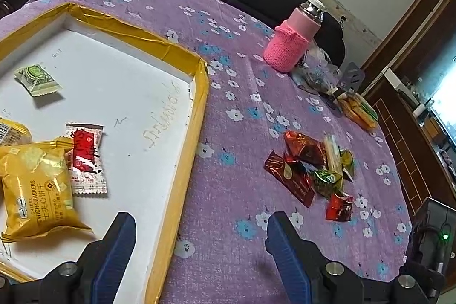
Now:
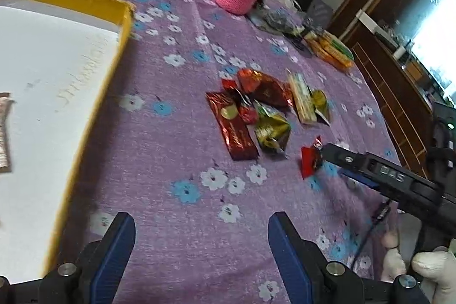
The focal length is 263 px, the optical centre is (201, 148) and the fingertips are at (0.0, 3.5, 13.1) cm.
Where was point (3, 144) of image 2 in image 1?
[102, 173]
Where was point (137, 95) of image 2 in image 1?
[207, 144]
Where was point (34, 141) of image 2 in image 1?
[127, 174]
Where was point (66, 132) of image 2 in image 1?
[156, 171]
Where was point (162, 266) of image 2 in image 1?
[228, 285]
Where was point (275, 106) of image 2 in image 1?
[313, 164]
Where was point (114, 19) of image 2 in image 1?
[186, 70]
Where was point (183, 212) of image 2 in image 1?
[243, 245]
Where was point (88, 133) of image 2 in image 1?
[182, 177]
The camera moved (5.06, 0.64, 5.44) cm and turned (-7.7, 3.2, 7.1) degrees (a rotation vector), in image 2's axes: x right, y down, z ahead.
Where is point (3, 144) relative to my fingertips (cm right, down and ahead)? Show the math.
Same point in image 1: (102, 173)
Lens distortion: too large to triangulate
Estimated depth ~ 14.9 cm
Right of the camera ~ -14.1 cm
Down from the camera ~ -0.2 cm
Offset = (right, down, depth) - fingertips = (-14.1, -0.2, 14.9) - (0.0, 3.5, 13.1) = (-14.1, -3.7, 1.8) cm
Would closing now pinch that exact spot? no
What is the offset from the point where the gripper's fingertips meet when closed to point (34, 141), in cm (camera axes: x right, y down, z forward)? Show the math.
Same point in image 1: (127, 174)
Lens distortion: too large to triangulate
Estimated depth ~ 17.2 cm
Right of the camera ~ -12.7 cm
Down from the camera ~ -0.5 cm
Offset = (right, down, depth) - fingertips = (-12.7, -0.5, 17.2) - (0.0, 3.5, 13.1) = (-12.7, -4.0, 4.1) cm
Would closing now pinch that exact spot? no
